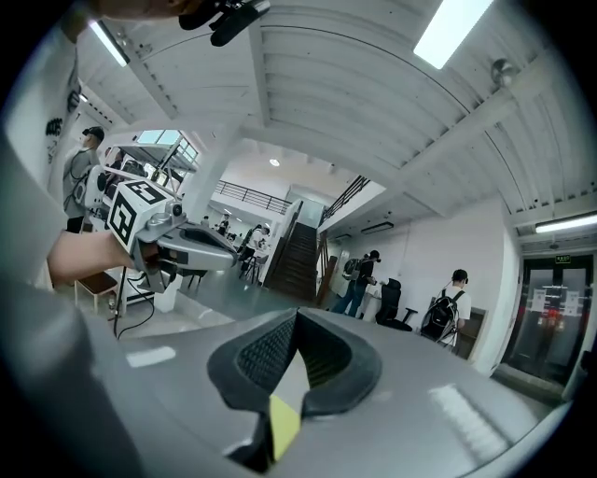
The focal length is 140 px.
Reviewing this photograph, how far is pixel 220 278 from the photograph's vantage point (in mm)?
2540

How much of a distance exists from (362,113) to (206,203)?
2.06 metres

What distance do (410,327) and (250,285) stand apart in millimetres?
3151

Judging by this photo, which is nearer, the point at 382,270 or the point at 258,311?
the point at 258,311

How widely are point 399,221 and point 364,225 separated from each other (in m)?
1.09

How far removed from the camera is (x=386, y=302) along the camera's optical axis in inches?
80.29

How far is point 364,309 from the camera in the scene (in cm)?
298.8

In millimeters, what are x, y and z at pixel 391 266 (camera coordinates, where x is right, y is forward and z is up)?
(2043, 2810, -638)

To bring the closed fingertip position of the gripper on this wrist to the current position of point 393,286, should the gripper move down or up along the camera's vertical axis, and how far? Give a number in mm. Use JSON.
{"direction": "down", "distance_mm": 811}

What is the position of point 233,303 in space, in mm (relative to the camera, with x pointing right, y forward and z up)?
(-969, 1831, -958)

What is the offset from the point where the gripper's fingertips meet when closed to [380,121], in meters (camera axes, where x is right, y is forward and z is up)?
(0.854, 1.014, 1.288)

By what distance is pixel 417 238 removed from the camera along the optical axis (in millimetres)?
2308

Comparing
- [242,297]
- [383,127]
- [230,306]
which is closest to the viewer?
[383,127]

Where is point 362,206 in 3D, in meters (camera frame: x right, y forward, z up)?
(1.208, 2.573, 0.610)

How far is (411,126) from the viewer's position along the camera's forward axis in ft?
3.23

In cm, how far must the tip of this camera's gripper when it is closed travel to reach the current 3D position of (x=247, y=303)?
228.3

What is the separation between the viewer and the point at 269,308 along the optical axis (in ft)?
7.04

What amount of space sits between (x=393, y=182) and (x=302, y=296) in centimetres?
303.2

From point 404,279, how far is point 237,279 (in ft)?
11.40

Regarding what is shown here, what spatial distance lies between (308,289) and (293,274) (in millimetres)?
590

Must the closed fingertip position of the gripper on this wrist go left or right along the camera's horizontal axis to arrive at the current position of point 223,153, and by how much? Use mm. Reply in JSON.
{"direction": "left", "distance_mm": 944}

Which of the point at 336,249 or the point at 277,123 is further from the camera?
the point at 336,249

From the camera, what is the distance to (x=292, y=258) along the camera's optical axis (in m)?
4.41

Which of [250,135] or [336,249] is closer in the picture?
[250,135]

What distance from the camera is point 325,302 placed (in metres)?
3.46

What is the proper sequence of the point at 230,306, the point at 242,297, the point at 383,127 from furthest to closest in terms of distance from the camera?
the point at 242,297
the point at 230,306
the point at 383,127

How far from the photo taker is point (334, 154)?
1559 millimetres
